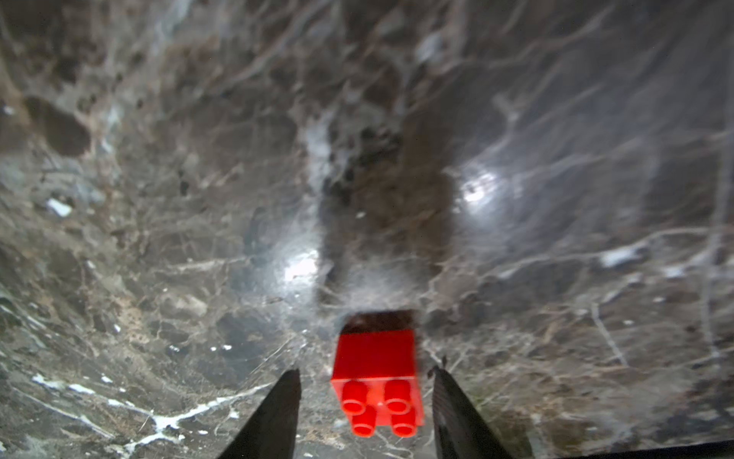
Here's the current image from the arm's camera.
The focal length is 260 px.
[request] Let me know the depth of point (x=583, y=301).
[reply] 8.8 cm
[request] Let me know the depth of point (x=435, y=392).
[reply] 8.9 cm
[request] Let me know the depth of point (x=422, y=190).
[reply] 7.4 cm
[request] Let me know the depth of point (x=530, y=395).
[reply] 11.8 cm
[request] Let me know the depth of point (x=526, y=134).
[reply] 6.4 cm
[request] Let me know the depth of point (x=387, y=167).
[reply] 7.2 cm
